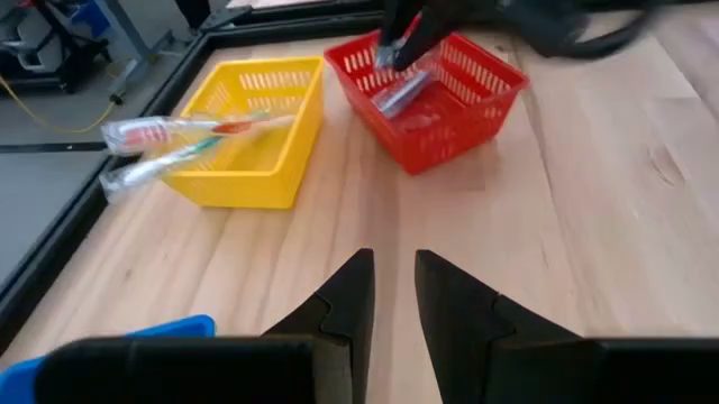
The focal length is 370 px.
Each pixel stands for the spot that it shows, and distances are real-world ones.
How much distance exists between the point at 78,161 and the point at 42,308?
2016 mm

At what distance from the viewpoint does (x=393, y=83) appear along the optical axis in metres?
0.381

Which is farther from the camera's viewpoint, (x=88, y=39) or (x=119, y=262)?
(x=88, y=39)

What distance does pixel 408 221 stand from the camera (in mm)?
273

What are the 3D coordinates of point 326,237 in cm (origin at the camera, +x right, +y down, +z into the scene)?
(-2.7, 2.4, 27.6)

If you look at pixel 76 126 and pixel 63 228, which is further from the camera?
pixel 76 126

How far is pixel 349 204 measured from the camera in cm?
29.2

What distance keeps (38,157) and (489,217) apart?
2.472 metres

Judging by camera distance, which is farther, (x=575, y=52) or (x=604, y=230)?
(x=604, y=230)

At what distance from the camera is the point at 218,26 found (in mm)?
502

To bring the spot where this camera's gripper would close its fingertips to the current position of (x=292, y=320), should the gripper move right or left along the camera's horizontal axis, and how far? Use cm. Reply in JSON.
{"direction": "left", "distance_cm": 2.3}

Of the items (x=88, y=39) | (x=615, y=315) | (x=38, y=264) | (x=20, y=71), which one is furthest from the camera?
(x=88, y=39)

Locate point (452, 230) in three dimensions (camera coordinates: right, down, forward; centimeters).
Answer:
(6.5, 1.8, 26.3)

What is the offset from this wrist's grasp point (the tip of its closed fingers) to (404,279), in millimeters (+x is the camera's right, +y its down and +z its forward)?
(18, 31, 135)

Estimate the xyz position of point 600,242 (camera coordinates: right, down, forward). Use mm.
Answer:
(158, 25, 239)

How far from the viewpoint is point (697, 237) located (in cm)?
23.2

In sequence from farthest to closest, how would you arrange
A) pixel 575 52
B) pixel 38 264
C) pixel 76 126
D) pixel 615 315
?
pixel 76 126
pixel 38 264
pixel 615 315
pixel 575 52

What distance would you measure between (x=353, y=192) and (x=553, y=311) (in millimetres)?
165

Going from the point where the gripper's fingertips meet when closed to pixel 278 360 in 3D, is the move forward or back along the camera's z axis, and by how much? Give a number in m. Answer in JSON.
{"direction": "back", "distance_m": 0.075}

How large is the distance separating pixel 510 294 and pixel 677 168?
16.9 centimetres

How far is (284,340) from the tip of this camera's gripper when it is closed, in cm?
7.6

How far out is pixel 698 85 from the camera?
318 millimetres

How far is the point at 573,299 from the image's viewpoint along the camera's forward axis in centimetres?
22.0

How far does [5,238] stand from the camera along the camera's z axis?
1560 mm

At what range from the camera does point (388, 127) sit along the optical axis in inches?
10.30

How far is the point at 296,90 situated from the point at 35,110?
2784 mm

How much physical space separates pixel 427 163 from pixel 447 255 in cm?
8.0
